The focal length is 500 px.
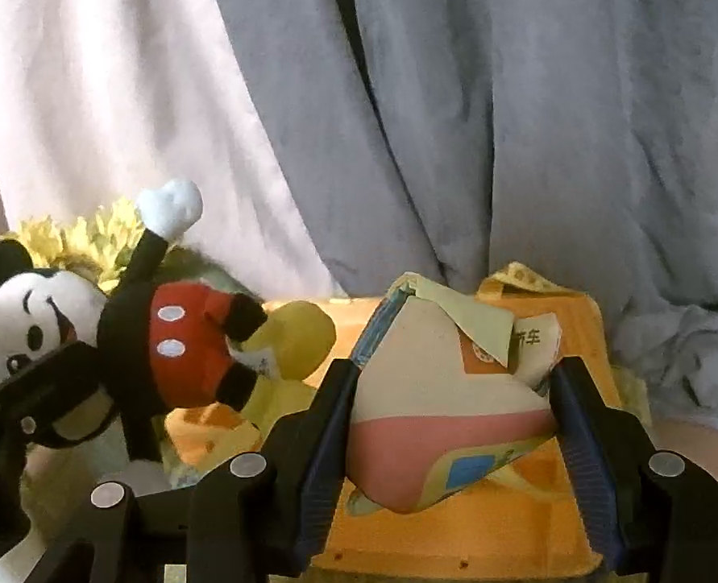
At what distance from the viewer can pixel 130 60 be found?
16.07 inches

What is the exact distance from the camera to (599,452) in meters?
0.074

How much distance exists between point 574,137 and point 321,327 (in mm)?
233

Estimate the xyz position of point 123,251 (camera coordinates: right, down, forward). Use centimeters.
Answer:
(-20.8, -2.9, 40.0)

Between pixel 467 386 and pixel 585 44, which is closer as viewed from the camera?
pixel 467 386

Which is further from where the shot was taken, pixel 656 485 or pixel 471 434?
pixel 471 434

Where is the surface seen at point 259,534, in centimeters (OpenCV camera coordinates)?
(-1.6, 3.7, 6.9)

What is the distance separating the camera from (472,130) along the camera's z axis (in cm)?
37.3

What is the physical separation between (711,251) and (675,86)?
154mm

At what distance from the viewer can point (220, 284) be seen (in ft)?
1.592

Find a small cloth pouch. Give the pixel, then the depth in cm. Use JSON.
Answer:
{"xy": [448, 409], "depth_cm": 10.1}

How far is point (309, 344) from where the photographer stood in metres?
0.228

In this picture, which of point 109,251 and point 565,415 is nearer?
point 565,415

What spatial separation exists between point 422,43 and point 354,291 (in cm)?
28.8

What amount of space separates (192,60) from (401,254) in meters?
0.291

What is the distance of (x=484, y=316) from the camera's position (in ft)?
0.379

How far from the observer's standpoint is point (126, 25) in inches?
15.52

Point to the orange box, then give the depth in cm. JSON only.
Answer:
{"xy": [448, 538], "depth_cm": 32.6}

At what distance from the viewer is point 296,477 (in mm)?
79
